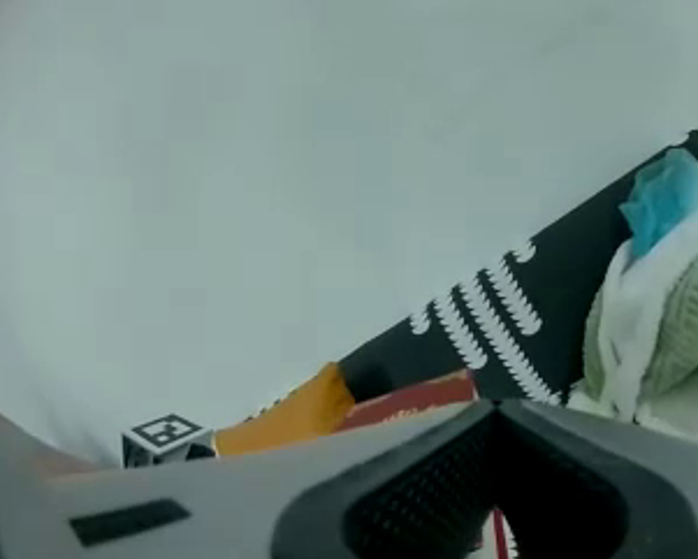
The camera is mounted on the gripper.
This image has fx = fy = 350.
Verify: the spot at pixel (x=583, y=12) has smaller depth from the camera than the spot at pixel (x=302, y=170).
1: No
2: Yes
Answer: 2: Yes
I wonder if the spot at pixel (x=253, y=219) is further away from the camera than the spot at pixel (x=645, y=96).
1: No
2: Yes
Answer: 2: Yes
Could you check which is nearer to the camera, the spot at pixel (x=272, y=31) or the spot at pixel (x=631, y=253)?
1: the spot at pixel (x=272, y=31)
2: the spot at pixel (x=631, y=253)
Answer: 2: the spot at pixel (x=631, y=253)
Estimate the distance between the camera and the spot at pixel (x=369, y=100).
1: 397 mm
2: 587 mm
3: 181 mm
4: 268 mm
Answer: 2: 587 mm
